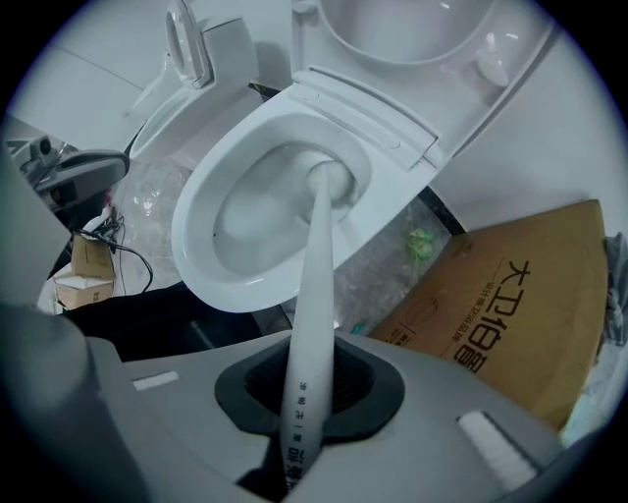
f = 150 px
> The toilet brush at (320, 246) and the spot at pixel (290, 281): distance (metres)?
0.106 m
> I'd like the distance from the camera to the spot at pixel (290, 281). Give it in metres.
0.207 m
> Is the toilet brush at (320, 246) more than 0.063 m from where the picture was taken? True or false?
True
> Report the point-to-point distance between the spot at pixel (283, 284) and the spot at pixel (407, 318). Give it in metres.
0.504 m
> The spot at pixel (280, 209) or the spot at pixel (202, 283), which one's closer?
The spot at pixel (202, 283)
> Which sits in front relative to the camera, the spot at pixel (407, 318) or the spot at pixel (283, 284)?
The spot at pixel (283, 284)
